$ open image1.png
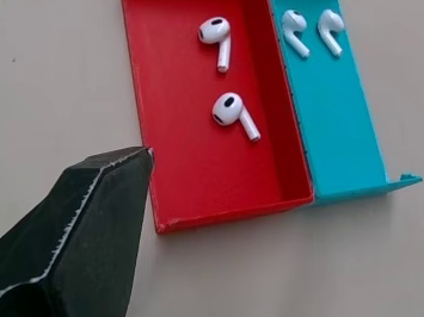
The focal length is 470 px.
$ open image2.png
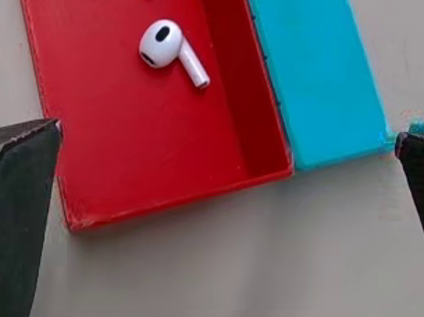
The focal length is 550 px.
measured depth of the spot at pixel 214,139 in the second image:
20.6cm.
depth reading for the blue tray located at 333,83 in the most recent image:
23.6cm.
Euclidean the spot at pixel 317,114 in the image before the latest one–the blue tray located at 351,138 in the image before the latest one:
2.7cm.
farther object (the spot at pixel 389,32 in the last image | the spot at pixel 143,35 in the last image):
The spot at pixel 389,32 in the last image.
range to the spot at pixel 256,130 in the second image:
19.9cm.
